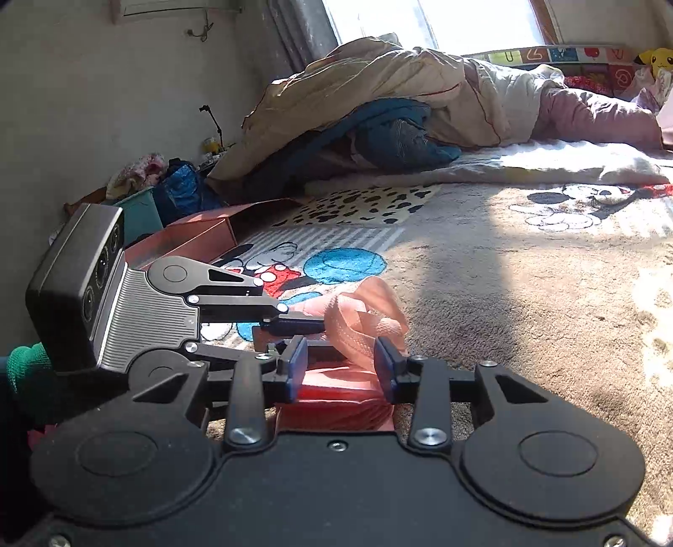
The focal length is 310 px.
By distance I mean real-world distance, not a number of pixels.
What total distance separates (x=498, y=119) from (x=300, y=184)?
62.1cm

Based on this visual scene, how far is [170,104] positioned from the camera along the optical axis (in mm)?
1755

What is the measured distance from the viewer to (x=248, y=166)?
3.094 ft

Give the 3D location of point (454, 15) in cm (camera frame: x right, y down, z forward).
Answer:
(68.4, -149.9, 127.6)

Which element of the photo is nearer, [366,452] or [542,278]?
[366,452]

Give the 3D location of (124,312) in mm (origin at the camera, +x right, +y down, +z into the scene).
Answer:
(-127, 24, 154)

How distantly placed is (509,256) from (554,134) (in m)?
0.698

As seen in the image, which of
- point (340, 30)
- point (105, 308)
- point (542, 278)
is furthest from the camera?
point (340, 30)

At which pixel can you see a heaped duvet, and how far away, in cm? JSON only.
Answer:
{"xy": [379, 101], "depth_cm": 67.7}

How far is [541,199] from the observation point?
369 millimetres

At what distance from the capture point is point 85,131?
133.3cm

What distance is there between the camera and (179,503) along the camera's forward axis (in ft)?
0.115

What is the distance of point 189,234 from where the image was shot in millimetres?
711

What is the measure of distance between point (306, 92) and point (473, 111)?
0.492 meters

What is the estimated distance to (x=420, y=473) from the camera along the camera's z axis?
1.82 inches

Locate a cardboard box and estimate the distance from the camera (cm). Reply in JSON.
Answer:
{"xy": [202, 236], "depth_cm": 53.3}

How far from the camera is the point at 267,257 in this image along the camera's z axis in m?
0.461

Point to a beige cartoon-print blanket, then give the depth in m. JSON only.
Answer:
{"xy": [526, 295], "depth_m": 0.214}

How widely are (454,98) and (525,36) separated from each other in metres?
1.103

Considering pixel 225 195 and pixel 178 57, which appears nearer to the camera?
pixel 225 195
